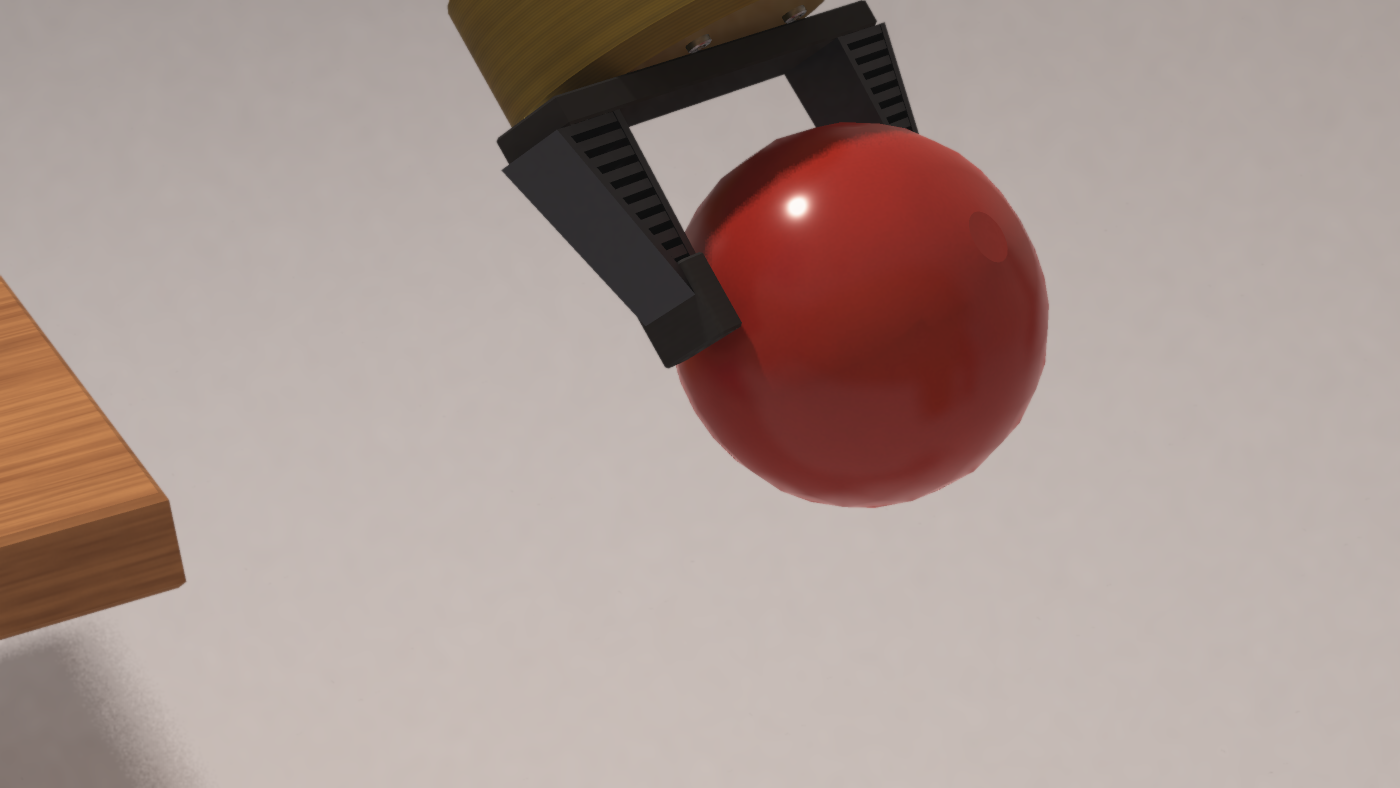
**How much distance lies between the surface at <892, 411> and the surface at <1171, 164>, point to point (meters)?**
About 2.26 m.

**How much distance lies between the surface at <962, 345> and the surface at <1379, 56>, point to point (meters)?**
About 2.57 m.

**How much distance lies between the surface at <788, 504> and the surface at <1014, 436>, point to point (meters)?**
About 0.20 m.

